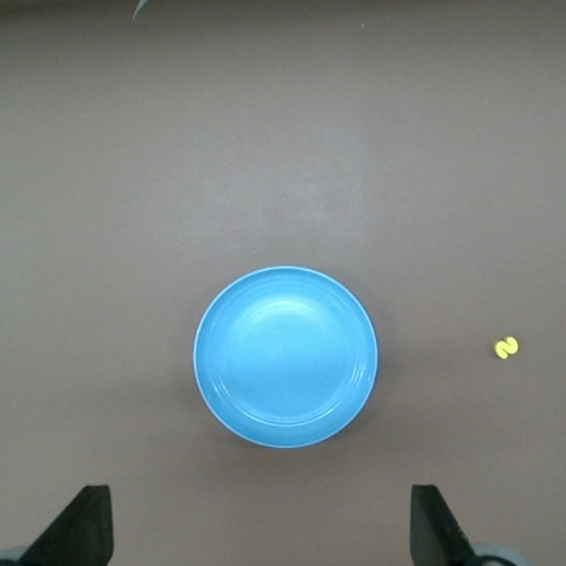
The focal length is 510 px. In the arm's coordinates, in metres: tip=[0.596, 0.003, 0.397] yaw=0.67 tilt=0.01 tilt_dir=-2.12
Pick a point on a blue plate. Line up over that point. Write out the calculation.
Blue plate: pixel (286, 350)
Where the gripper would land: (288, 328)
Gap right in the image ≈ -0.003 m
Gap up in the image ≈ -0.025 m
Image right, in the arm's axes = (cos(yaw), sin(yaw)) = (cos(0.67), sin(0.67)) = (0.784, 0.621)
Image up, in the arm's axes = (-sin(yaw), cos(yaw)) = (-0.621, 0.784)
Move = gap right * image right + gap up * image up = -0.003 * (0.784, 0.621) + (-0.025) * (-0.621, 0.784) = (0.013, -0.021) m
New position = tip + move = (0.596, 0.003) + (0.013, -0.021) = (0.609, -0.018) m
Distance to move = sqrt(0.013^2 + (-0.021)^2) = 0.025 m
Lined up before moving (within 0.02 m)? 0.025 >= 0.02, so no
